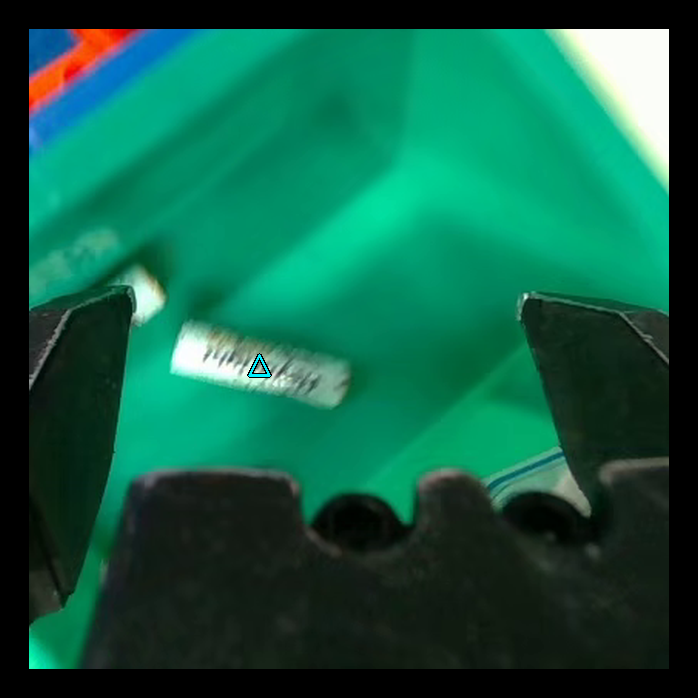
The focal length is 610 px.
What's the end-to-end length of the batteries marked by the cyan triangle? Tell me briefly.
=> Roughly 0.052 meters at its longest.
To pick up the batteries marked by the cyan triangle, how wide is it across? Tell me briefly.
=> Approximately 0.015 meters.
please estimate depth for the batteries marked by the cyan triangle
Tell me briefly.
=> Around 0.175 meters.
